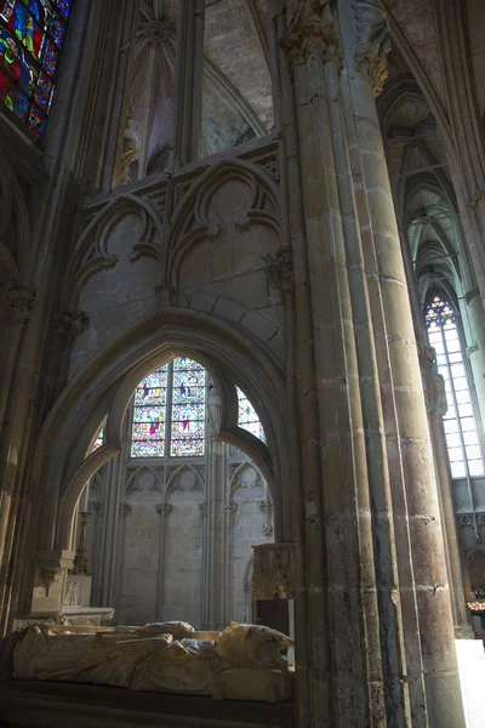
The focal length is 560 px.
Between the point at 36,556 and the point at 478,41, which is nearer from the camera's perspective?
the point at 36,556

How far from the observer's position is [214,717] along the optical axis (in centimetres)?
381

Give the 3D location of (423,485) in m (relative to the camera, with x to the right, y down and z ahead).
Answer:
(1.29, 0.87, 3.98)

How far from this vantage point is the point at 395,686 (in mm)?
3352

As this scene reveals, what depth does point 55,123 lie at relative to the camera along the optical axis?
7758 millimetres

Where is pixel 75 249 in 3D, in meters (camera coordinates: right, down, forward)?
(-2.08, -1.43, 7.00)

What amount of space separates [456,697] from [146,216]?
18.3 feet

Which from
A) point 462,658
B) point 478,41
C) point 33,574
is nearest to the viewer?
point 33,574

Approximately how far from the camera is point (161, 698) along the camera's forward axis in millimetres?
4168

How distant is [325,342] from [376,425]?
28.4 inches

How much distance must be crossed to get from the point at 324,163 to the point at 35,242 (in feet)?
12.4

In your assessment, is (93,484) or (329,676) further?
(93,484)

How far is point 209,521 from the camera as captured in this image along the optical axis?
12711mm

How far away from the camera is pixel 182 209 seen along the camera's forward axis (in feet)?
21.2

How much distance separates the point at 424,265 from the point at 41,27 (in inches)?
579

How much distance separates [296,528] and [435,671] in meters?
1.21

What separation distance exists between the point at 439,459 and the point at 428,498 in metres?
11.1

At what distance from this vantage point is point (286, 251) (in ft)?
16.4

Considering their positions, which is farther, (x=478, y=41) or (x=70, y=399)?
(x=478, y=41)

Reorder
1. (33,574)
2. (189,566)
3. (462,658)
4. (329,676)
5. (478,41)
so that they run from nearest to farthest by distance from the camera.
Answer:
(329,676)
(33,574)
(462,658)
(478,41)
(189,566)

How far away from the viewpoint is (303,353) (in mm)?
4312

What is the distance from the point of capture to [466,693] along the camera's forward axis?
15.8 ft

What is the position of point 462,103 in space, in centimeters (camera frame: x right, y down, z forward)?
(406, -480, 1033)
